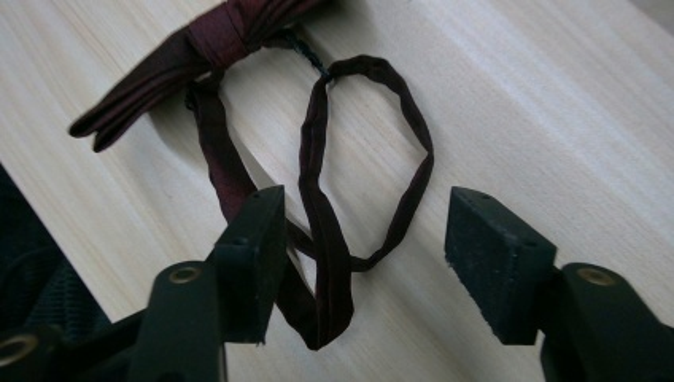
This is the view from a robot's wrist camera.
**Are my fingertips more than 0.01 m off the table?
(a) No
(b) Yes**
b

